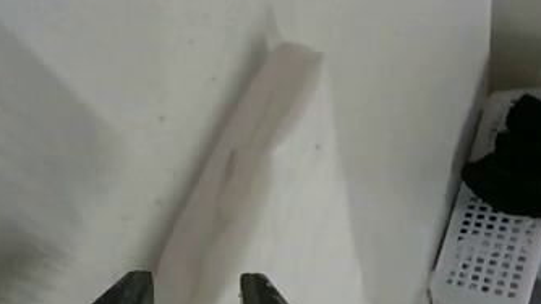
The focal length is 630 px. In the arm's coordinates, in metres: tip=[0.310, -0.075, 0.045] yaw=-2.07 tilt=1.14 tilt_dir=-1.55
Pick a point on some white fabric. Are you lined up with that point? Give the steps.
White fabric: at (266, 207)
Where the gripper would land if it went straight down: (95, 259)
Error right in the image: about 0.057 m
Error up in the image: about -0.003 m
Image right, in the arm's axes = (cos(yaw), sin(yaw)) = (cos(-2.07), sin(-2.07)) = (-0.479, -0.878)
Image up, in the arm's axes = (-sin(yaw), cos(yaw)) = (0.878, -0.479)
Move = error right * image right + error up * image up = 0.057 * (-0.479, -0.878) + (-0.003) * (0.878, -0.479) = (-0.030, -0.049) m
Goal = tip + move = (0.310, -0.075) + (-0.030, -0.049) = (0.280, -0.124) m
Distance to move = sqrt((-0.030)^2 + (-0.049)^2) = 0.057 m
Lined up (within 0.02 m)? 0.057 >= 0.02, so no
